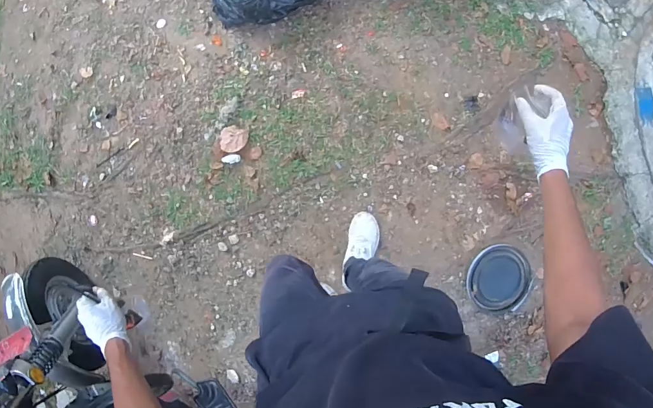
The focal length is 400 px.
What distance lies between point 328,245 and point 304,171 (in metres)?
0.31

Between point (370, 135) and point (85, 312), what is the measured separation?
118.4 cm

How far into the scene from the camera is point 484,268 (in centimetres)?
148.7

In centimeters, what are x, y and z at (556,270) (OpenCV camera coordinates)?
(30.2, 9.6, 45.5)

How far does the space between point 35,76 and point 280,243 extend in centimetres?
170.1

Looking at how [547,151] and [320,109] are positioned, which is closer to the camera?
[547,151]

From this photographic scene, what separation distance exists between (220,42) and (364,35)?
0.64 meters

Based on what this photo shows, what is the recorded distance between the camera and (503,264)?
1483 mm

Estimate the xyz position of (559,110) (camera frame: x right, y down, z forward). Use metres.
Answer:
(0.377, -0.138, 0.545)

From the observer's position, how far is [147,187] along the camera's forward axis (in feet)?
5.26

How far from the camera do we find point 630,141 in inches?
52.73

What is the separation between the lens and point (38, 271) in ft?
4.18

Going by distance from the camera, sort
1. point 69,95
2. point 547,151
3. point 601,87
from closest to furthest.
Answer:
1. point 547,151
2. point 601,87
3. point 69,95

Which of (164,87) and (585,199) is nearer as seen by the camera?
(585,199)

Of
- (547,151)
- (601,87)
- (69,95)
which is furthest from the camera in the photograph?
(69,95)

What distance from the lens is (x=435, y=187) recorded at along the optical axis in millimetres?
1515

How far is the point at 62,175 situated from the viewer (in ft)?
5.48

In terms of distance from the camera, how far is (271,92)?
1556 mm

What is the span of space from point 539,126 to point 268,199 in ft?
3.80

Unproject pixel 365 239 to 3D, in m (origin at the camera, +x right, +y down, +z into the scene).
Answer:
(0.143, 0.130, 1.456)

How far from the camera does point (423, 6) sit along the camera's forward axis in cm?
150.3

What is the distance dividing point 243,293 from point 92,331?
1029 mm
